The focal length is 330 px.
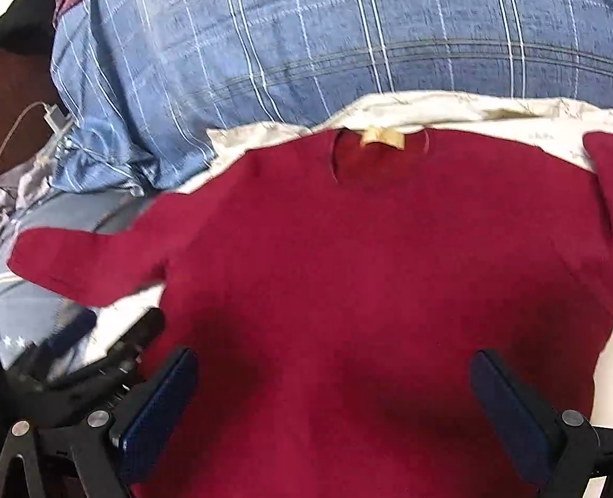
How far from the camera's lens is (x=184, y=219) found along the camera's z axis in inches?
13.63

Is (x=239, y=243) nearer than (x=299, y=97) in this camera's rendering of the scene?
Yes

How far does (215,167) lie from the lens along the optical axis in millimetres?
465

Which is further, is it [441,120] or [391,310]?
[441,120]

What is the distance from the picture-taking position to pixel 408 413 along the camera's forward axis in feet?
0.52

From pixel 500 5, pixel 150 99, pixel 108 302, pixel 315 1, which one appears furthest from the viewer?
pixel 150 99

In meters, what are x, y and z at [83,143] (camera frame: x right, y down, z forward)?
(-0.419, -0.194, 0.475)

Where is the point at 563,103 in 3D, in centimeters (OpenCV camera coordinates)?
(28.9, -16.8, 25.5)

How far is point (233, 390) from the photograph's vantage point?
0.700 feet

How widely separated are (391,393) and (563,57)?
38.2 cm

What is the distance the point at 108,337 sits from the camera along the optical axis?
32.4 cm

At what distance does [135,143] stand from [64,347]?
0.41 meters

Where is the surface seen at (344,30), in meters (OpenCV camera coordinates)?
(0.039, -0.250, 0.309)

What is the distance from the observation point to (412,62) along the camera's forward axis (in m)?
0.30

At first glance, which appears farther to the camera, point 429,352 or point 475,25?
point 475,25

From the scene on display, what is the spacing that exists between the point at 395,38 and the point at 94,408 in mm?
409

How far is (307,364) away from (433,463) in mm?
102

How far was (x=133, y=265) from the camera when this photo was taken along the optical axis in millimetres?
354

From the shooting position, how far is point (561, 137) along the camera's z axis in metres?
0.24

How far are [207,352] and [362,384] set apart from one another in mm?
128

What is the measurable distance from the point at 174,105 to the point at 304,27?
0.744ft

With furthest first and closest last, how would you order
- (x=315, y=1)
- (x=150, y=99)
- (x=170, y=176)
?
(x=170, y=176) → (x=150, y=99) → (x=315, y=1)

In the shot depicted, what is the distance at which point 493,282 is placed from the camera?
18.4 cm
